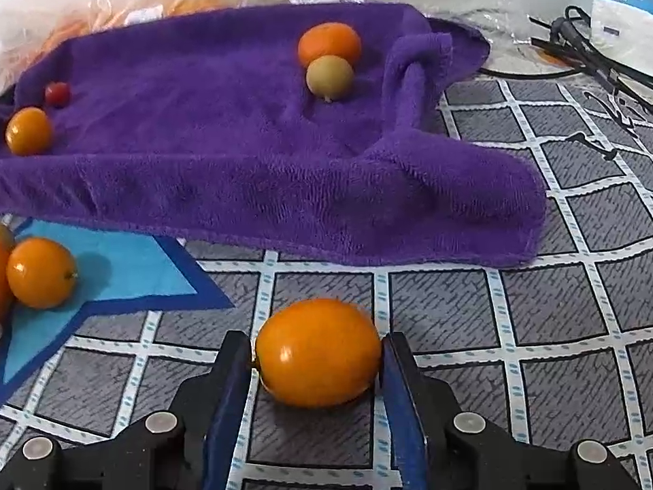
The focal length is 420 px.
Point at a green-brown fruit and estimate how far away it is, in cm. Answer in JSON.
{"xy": [329, 78], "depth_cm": 22.3}
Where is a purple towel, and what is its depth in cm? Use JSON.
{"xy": [205, 155], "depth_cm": 15.1}
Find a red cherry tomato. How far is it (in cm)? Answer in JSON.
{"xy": [57, 94], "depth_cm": 27.7}
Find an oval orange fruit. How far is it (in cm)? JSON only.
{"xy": [317, 352], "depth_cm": 10.3}
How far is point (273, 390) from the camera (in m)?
0.11
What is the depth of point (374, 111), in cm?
21.9
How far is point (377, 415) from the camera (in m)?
0.12
